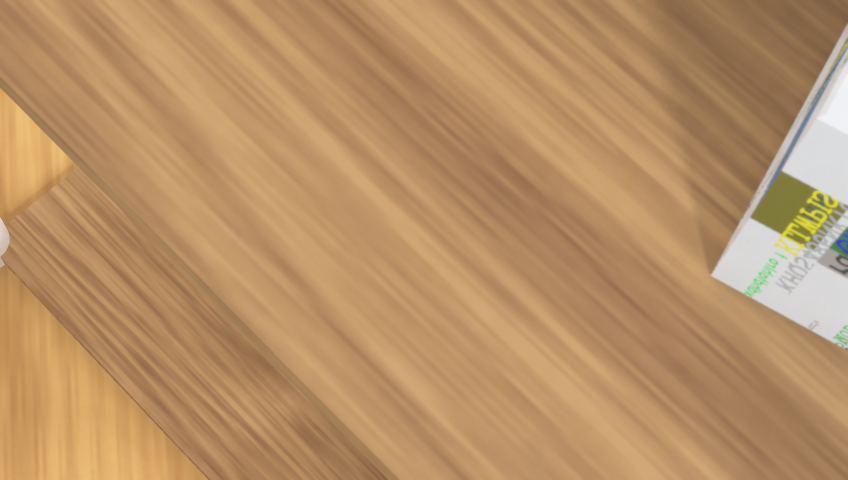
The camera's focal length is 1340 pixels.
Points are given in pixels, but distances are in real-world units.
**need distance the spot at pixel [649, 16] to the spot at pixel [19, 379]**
Approximately 33.9 cm.

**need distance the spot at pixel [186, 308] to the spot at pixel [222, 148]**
Approximately 28.2 cm.

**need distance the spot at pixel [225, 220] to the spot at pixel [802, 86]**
Approximately 11.7 cm.

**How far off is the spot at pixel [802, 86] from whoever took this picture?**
Approximately 26.8 cm.

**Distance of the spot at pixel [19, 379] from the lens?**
Approximately 52.4 cm.

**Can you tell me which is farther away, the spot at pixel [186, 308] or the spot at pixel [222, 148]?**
The spot at pixel [186, 308].

